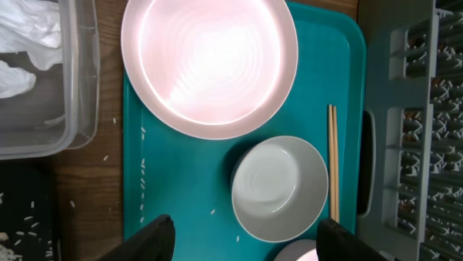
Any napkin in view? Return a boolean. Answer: True
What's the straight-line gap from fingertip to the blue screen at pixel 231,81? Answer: Can't see any blue screen
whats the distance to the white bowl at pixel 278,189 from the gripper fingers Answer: 23.3 centimetres
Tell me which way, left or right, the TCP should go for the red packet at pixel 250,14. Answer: Not found
